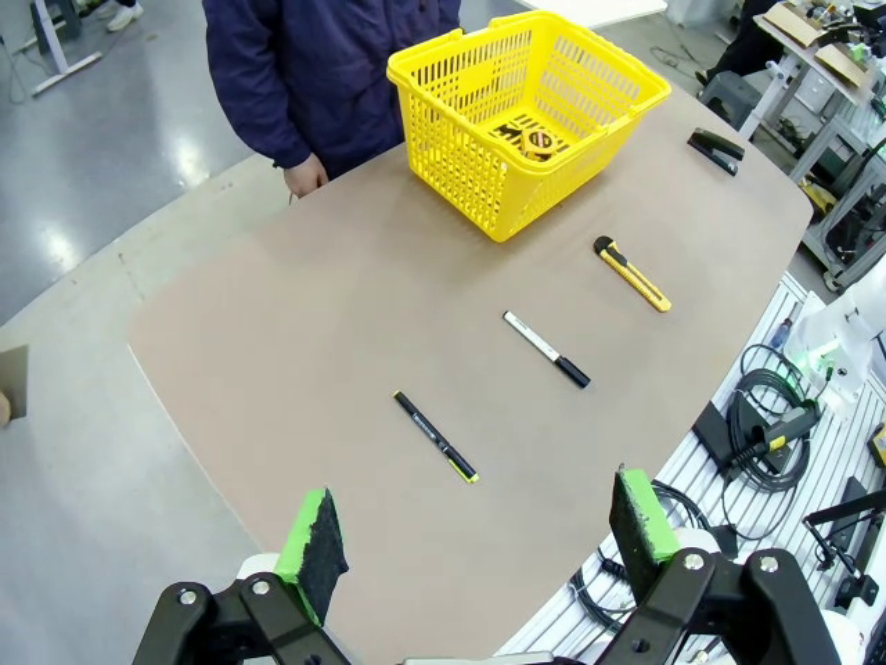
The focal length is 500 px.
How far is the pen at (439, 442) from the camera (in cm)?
55.8
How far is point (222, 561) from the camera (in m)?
1.192
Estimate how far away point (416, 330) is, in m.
0.608
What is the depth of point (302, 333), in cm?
58.9
